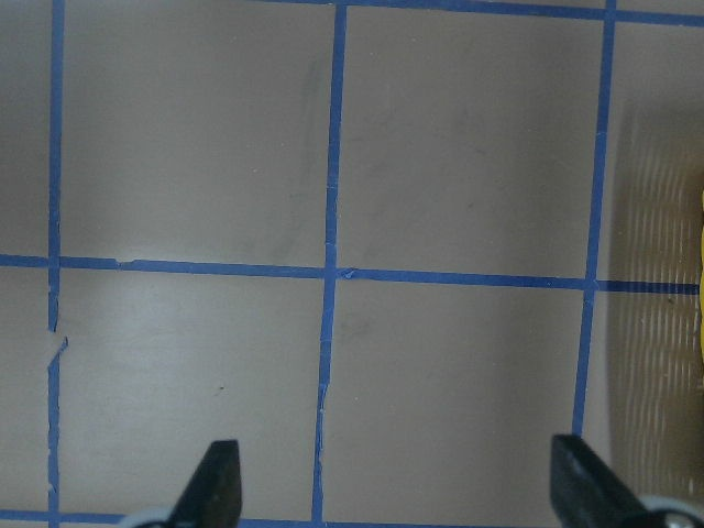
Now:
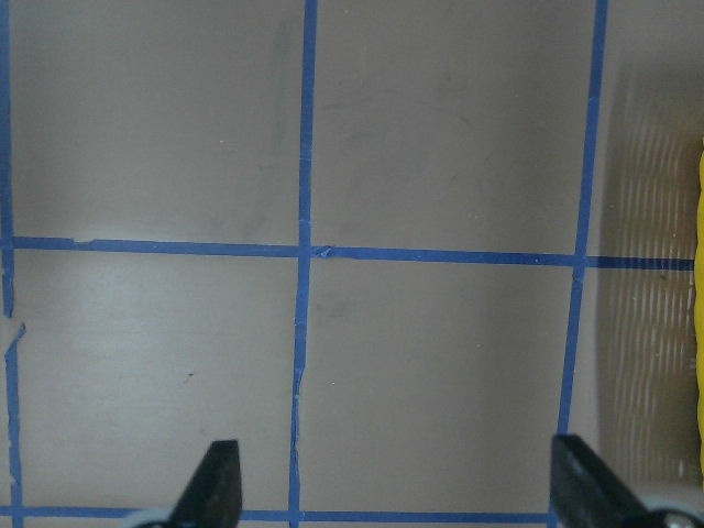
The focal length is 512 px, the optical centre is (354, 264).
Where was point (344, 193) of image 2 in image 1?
[368, 218]
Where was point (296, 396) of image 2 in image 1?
[320, 410]
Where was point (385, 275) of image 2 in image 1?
[406, 296]
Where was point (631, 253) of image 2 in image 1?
[640, 278]
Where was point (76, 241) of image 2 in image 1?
[118, 261]
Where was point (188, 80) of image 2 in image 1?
[226, 115]
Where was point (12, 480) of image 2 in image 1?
[50, 487]
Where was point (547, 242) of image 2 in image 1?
[559, 266]
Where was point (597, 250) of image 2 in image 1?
[607, 274]
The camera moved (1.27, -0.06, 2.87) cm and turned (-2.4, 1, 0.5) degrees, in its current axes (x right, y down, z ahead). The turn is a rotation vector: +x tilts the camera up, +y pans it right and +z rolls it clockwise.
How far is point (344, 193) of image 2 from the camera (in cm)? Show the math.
Match in image 1: (368, 218)
Lens distortion: small
Without the rotation = (368, 218) rotated by (2.4, -1, -0.5) degrees = (359, 196)
Shift in x = 359 - 344 = 15 px
Pixels from centre = 359 - 354 = 5 px
Depth = (focal length * move right - pixels from centre * move ahead) / shift = (512 * 1.27 - 5 * 2.87) / 15 = (650.24 - 14.35) / 15 = 635.89 / 15 = 42.4 cm
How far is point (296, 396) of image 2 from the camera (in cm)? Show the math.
Match in image 1: (320, 410)
Lens distortion: small
Without the rotation = (320, 410) rotated by (2.4, -1, -0.5) degrees = (313, 388)
Shift in x = 313 - 296 = 17 px
Pixels from centre = 313 - 354 = -41 px
Depth = (focal length * move right - pixels from centre * move ahead) / shift = (512 * 1.27 - (-41) * 2.87) / 17 = (650.24 - (-117.67)) / 17 = 767.91 / 17 = 45.2 cm
